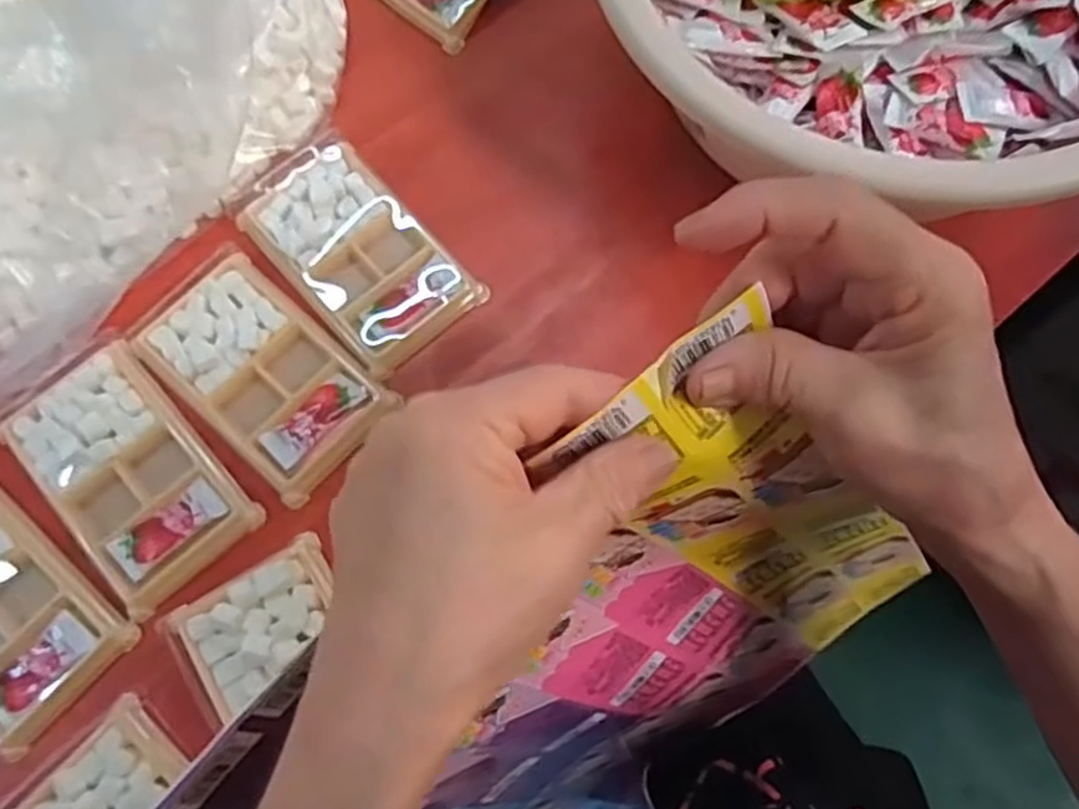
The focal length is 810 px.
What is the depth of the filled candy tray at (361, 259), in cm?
46.3
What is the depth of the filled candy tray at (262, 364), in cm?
44.3
